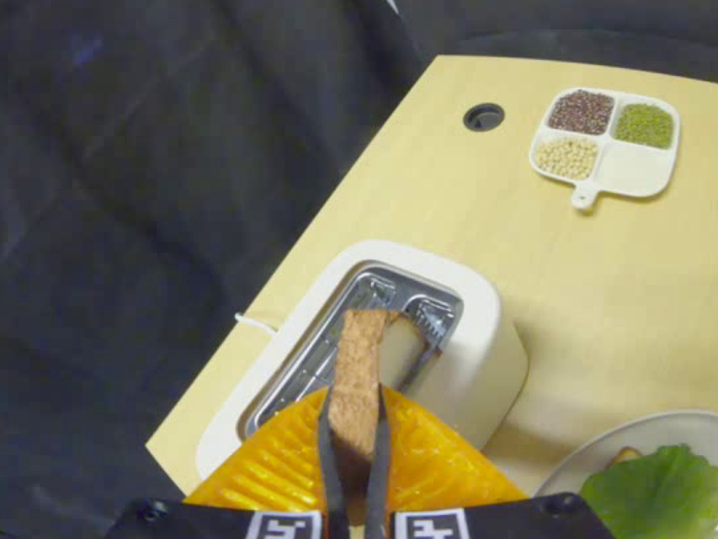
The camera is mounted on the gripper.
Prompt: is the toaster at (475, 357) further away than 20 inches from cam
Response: nope

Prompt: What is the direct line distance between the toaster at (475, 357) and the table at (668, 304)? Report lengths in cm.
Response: 23.8

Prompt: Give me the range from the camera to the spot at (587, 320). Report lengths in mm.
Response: 344

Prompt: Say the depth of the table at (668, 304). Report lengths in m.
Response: 0.312

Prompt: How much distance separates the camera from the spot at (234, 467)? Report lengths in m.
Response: 0.094

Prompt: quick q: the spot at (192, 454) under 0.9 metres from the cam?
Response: yep

